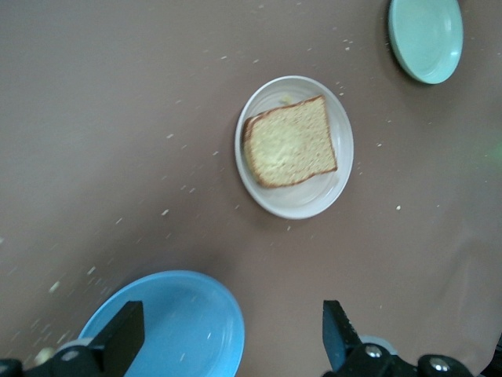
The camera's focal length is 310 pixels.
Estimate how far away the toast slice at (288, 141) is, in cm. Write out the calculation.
True size ≈ 10.8 cm
Endpoints: (279, 107), (300, 182)
Size in the image = √((300 - 279)² + (182 - 107)²) = 78 px
Depth = focal length × true size / size in the image = 310 × 10.8 / 78 = 42.9 cm
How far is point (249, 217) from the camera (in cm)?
42.3
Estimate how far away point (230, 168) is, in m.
0.408
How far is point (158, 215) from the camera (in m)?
0.368
